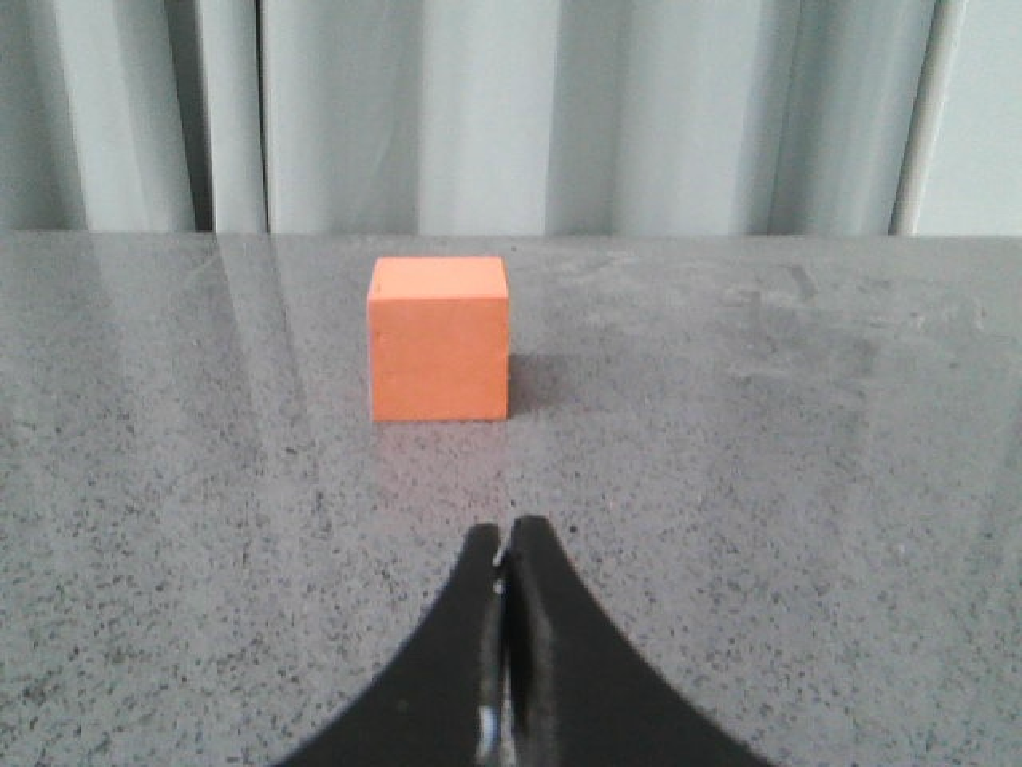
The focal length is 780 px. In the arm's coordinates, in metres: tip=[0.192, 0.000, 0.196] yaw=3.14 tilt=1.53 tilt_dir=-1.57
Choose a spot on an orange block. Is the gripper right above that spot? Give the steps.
Orange block: at (435, 310)
Going straight down, the gripper lands: below the picture
Error right in the picture ≈ -0.036 m
Error up in the picture ≈ 0.222 m
Picture right, in the arm's axes = (cos(yaw), sin(yaw)) = (cos(3.14), sin(3.14)) = (-1.000, 0.002)
Picture up, in the arm's axes = (-sin(yaw), cos(yaw)) = (-0.002, -1.000)
Move = error right · picture right + error up · picture up = -0.036 · (-1.000, 0.002) + 0.222 · (-0.002, -1.000) = (0.036, -0.222) m
Target = tip + move = (0.192, 0.000) + (0.036, -0.222) = (0.228, -0.222) m
Distance to move = √(0.036² + (-0.222)²) = 0.225 m
Lined up (within 0.02 m)? 0.225 ≥ 0.02, so no
